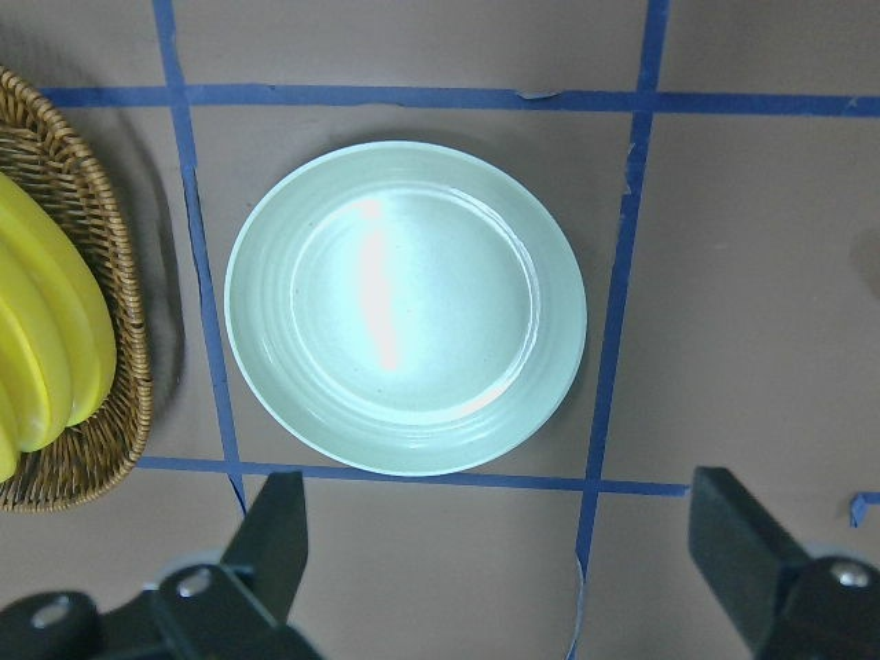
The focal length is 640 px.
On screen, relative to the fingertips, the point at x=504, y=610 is lower.
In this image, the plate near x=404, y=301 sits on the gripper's left.
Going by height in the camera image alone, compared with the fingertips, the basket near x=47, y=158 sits higher.
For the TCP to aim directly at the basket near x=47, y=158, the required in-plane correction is 23 centimeters left and 9 centimeters up.
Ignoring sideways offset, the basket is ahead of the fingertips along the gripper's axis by 20 centimeters.
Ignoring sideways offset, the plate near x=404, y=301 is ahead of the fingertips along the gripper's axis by 21 centimeters.
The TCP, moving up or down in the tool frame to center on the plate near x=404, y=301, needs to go 1 centimeter up.
